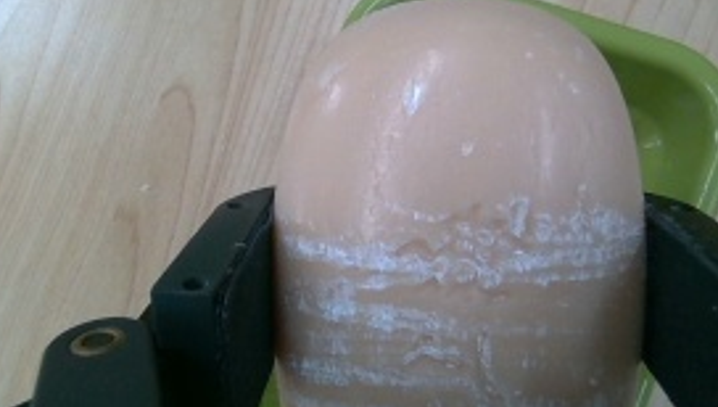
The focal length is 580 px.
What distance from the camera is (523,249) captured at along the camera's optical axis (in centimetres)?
6.9

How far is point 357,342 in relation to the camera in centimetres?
7.3

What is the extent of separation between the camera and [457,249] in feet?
0.229

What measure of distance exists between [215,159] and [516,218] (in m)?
0.125

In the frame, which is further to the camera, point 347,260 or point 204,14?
point 204,14

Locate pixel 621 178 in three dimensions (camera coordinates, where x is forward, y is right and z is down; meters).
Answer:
(0.074, 0.035, -0.003)

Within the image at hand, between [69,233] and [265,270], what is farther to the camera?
[69,233]

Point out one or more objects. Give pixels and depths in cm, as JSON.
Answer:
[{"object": "peach-coloured oval soap bar", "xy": [463, 262], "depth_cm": 7.0}, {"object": "green soap dish", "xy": [690, 114], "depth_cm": 12.0}]

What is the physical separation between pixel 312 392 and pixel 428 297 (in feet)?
0.068

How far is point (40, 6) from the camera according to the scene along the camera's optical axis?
0.196 m

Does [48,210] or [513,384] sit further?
[48,210]

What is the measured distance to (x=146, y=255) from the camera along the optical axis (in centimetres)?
17.7

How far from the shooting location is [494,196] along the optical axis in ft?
0.228

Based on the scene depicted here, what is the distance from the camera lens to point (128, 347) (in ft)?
0.222

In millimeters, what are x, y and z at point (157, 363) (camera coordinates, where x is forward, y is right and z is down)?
(66, -23, 18)

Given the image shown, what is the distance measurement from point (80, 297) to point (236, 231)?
12.2 cm

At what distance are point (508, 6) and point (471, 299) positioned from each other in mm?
43

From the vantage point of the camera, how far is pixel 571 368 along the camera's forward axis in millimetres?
70
